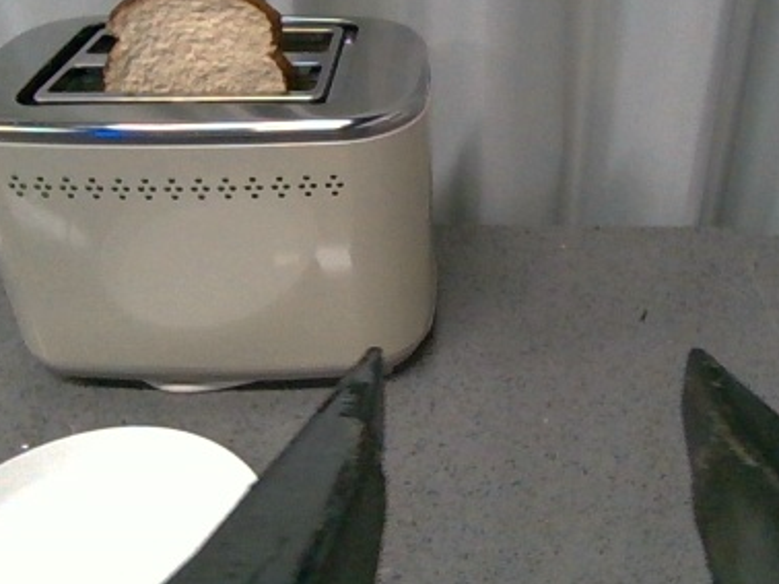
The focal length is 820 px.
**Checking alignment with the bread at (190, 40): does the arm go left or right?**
Aligning the TCP with the bread at (190, 40) requires a shift to the left.

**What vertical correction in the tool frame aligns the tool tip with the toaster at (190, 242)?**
The gripper's vertical error to the toaster at (190, 242), expressed in its own frame, is 16.8 cm down.

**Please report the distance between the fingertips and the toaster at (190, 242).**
The gap from the gripper tips to the toaster at (190, 242) is around 35.3 cm.

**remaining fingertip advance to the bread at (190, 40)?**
Projected onto the approach axis, the distance from the fingertips to the bread at (190, 40) comes to 33.6 cm.

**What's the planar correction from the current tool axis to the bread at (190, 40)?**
The in-plane displacement from the gripper axis to the bread at (190, 40) amounts to 14.6 cm left and 8.0 cm down.

